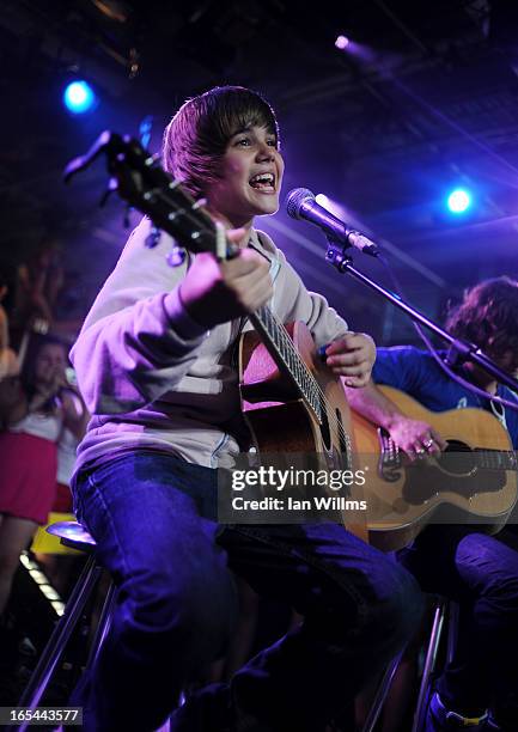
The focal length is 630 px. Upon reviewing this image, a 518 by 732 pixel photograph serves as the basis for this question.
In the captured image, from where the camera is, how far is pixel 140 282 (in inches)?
65.0

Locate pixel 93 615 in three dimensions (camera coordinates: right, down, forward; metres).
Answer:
(-0.99, 1.50, 3.80)

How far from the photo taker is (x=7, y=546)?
13.1ft

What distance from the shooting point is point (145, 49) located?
249 inches

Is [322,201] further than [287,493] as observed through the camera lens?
Yes

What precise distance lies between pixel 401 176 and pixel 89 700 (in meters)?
7.63

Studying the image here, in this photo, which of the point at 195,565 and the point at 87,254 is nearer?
the point at 195,565

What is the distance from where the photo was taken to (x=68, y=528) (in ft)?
6.17

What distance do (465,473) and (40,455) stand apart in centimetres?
308

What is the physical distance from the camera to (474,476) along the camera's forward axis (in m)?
2.65

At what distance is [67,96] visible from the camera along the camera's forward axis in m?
6.50

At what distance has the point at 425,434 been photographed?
2594 mm

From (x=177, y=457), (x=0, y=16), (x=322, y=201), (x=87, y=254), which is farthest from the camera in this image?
(x=87, y=254)

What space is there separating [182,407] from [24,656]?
7.85 feet

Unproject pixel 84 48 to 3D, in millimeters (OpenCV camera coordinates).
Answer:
(-1731, -3148, 6258)

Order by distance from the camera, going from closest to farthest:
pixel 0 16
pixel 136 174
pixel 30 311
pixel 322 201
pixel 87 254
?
1. pixel 136 174
2. pixel 322 201
3. pixel 0 16
4. pixel 30 311
5. pixel 87 254

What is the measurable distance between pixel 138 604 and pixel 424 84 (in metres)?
6.17

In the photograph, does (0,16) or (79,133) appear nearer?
(0,16)

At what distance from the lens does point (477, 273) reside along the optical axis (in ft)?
28.6

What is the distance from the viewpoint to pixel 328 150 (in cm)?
673

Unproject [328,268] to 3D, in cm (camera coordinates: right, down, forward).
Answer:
(120, -169, 1096)

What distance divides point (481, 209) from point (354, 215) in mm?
2171

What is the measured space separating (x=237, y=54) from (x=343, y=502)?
5475 millimetres
